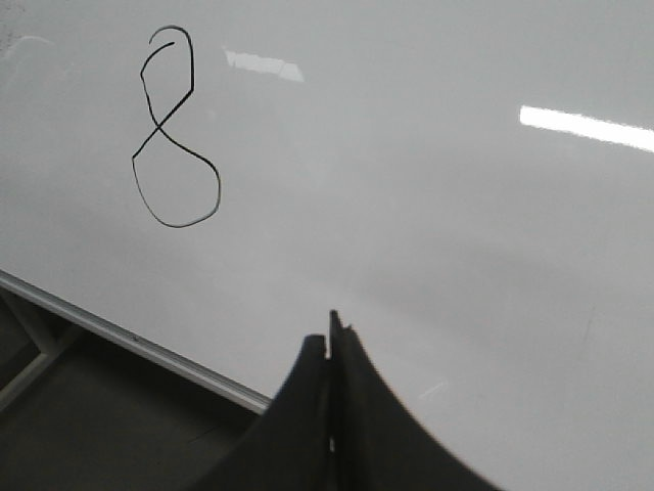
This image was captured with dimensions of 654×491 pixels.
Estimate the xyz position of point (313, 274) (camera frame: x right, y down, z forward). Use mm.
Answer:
(-8, 33, 405)

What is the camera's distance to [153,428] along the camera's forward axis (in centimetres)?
115.1

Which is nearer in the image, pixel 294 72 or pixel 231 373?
pixel 294 72

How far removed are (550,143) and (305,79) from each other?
0.588 ft

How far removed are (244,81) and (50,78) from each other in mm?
213

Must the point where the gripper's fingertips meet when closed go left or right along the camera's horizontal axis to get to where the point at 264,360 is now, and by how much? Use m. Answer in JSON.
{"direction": "left", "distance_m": 0.055}

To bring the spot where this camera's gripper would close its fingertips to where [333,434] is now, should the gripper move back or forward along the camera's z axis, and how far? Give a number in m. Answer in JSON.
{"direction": "back", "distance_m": 0.022}

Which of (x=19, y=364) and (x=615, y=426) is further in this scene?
(x=19, y=364)

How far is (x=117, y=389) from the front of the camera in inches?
47.82

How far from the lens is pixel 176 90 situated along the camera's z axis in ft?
1.414

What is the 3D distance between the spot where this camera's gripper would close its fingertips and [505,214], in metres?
0.254

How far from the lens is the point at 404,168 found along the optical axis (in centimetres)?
36.0

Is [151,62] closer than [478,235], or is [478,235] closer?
[478,235]

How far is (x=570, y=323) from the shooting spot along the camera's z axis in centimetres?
33.0

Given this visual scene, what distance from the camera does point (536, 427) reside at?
350 millimetres

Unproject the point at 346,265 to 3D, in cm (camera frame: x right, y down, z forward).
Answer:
(1.8, 2.5, 39.1)

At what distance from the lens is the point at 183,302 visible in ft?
1.527

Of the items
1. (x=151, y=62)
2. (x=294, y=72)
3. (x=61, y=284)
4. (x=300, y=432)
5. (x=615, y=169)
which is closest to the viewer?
(x=300, y=432)

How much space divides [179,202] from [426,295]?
231 mm

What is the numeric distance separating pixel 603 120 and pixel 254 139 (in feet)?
0.808

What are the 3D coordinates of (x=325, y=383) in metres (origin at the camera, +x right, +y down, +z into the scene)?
(0.000, 0.027, 0.090)

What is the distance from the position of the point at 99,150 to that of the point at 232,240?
16.2cm

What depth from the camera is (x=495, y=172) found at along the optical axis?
0.335 metres

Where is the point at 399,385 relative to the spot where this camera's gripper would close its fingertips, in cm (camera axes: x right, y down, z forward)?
(5.5, 8.5, 27.2)

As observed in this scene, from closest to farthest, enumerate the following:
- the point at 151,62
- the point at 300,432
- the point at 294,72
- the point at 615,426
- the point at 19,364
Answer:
1. the point at 300,432
2. the point at 615,426
3. the point at 294,72
4. the point at 151,62
5. the point at 19,364

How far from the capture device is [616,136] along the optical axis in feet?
0.998

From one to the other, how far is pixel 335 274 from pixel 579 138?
0.633 ft
